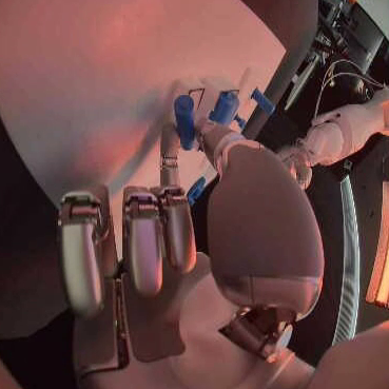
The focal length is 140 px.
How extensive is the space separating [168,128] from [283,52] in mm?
275

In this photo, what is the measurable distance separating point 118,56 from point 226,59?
0.342 feet

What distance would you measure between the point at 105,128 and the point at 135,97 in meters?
0.026

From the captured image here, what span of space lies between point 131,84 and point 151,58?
0.018 meters

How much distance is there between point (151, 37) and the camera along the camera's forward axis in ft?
0.189

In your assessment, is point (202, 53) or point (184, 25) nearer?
point (184, 25)

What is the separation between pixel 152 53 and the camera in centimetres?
6.6

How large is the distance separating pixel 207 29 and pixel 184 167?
15.9 cm

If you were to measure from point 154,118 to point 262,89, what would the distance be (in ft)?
0.805

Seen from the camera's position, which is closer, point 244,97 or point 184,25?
point 184,25

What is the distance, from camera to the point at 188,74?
96 mm

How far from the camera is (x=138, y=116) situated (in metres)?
0.092

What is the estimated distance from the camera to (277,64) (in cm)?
21.2

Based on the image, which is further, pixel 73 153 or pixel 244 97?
pixel 244 97

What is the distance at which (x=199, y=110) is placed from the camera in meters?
0.119

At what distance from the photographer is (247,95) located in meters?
0.196

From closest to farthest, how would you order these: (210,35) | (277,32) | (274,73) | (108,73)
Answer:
(108,73), (210,35), (277,32), (274,73)

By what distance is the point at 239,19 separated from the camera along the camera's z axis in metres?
0.082

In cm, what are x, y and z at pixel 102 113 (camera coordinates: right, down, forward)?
(-5.6, -3.8, 6.9)

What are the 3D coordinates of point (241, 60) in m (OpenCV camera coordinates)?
(0.056, -0.122, 0.127)

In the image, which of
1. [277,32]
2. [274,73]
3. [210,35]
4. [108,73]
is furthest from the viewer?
[274,73]

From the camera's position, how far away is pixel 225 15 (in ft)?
0.238

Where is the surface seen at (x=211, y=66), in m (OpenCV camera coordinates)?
(0.016, -0.092, 0.105)
